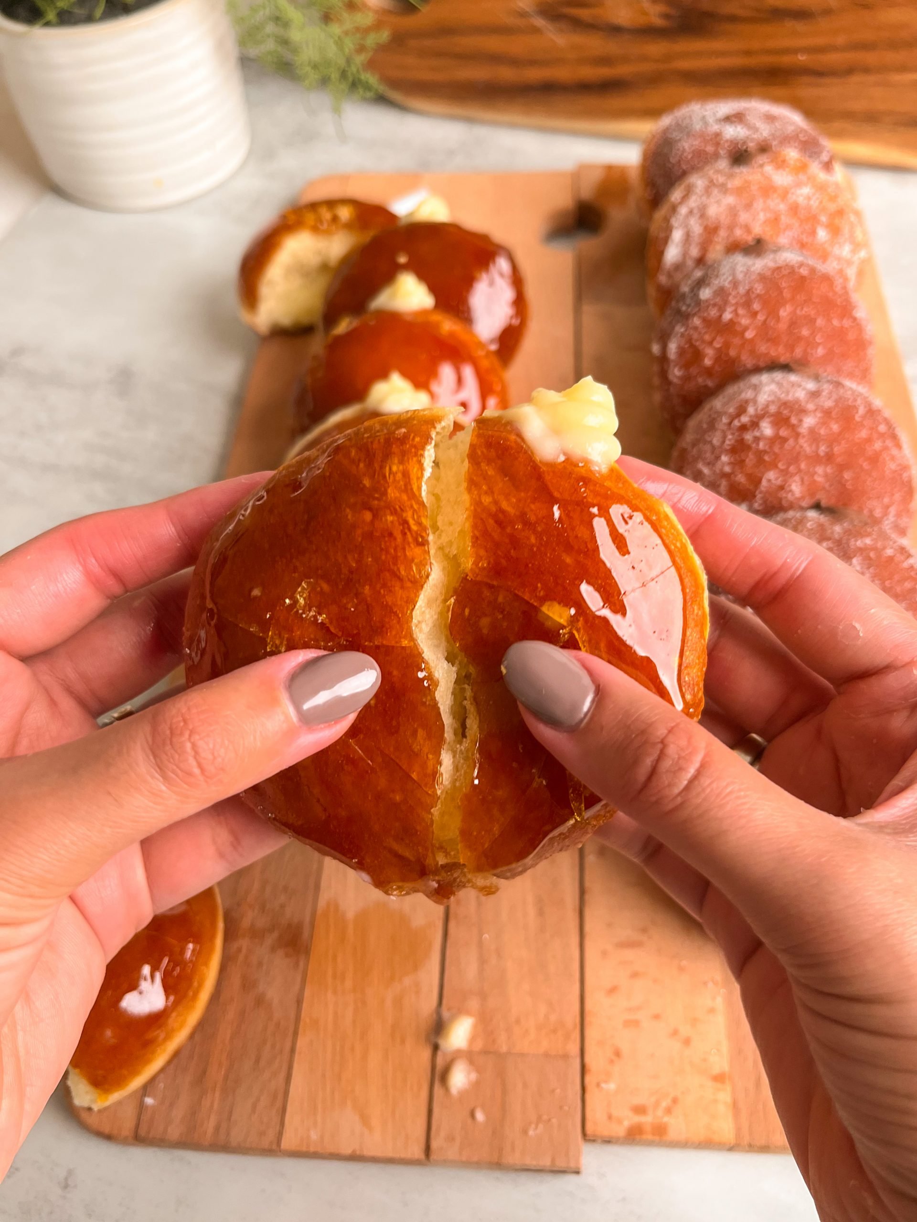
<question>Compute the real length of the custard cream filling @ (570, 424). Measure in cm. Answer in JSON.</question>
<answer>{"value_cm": 2.6}</answer>
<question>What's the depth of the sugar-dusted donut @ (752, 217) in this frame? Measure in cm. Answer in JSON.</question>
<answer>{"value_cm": 42.5}</answer>
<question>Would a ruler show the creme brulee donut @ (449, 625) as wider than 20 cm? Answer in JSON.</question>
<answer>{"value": false}</answer>
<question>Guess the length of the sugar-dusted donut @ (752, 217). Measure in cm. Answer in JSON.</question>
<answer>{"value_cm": 6.8}</answer>
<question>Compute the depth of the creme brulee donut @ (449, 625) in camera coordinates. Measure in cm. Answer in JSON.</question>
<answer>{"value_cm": 25.9}</answer>
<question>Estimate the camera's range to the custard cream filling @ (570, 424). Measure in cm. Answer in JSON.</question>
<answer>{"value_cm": 26.1}</answer>
